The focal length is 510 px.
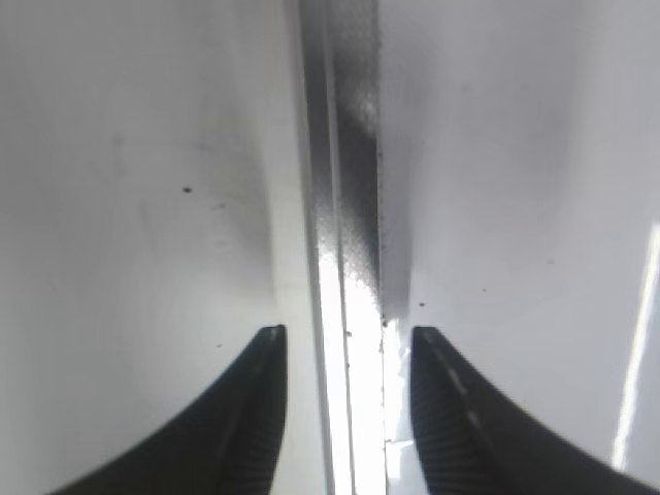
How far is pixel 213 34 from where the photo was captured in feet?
0.389

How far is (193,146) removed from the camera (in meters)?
0.128

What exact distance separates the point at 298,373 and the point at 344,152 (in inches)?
2.85

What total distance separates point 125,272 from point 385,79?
3.41 inches

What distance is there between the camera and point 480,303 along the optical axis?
5.85 inches

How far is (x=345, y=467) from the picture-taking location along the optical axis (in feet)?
0.557

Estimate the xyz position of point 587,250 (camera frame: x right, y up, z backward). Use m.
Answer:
(0.072, -0.005, -0.144)

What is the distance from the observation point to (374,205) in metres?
0.135

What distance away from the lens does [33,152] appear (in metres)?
0.127

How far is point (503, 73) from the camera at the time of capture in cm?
12.4

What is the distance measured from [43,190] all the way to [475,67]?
4.42 inches

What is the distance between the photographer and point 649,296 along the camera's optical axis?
0.151 meters

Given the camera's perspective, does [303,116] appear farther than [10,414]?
No

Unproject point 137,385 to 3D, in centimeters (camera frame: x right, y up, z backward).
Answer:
(-5.8, -4.7, -15.5)

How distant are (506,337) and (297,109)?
92mm

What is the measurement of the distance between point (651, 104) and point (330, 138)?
0.081 meters

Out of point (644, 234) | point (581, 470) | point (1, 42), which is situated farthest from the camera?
point (644, 234)

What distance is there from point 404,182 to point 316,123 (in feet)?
0.092

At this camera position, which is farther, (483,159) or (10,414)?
(10,414)

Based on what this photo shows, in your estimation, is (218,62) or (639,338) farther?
(639,338)

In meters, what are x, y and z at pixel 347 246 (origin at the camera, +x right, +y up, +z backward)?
(0.005, -0.004, -0.138)

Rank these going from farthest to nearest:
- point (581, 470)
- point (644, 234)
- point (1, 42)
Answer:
point (644, 234), point (1, 42), point (581, 470)

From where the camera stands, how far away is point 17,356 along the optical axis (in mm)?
149
